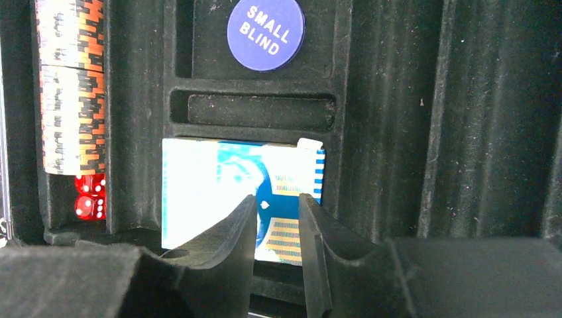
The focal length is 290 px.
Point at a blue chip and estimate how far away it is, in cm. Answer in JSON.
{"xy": [266, 22], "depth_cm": 16.7}
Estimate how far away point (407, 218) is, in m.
0.149
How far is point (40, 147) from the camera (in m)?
0.194
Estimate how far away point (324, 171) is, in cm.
15.0
